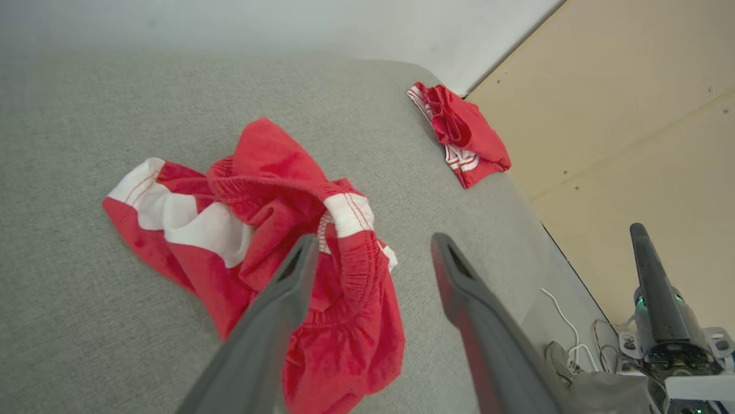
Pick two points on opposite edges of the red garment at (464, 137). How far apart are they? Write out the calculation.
True size: about 17.6 cm
Edge pixels: (431, 87), (489, 174)
Size in pixels = sqrt((489 - 431)^2 + (174 - 87)^2) = 105 px
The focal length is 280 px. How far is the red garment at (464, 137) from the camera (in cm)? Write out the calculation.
Distance from the camera = focal length * true size / size in pixels = 280 * 17.6 / 105 = 46.9 cm
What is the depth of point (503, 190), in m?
0.51
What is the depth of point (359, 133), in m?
0.34
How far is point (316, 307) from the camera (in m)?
0.16
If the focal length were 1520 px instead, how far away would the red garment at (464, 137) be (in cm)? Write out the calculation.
Distance from the camera = focal length * true size / size in pixels = 1520 * 17.6 / 105 = 254.8 cm
